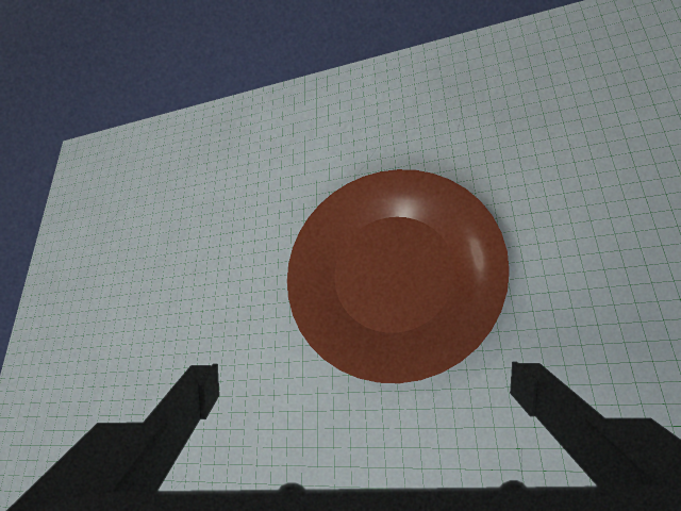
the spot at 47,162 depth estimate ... 2066 millimetres
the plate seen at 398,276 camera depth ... 317 millimetres
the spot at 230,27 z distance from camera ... 1981 millimetres
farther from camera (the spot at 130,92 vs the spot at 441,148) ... The spot at 130,92
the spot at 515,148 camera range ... 327 millimetres
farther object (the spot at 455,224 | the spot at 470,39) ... The spot at 470,39
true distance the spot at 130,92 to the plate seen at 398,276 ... 2264 millimetres
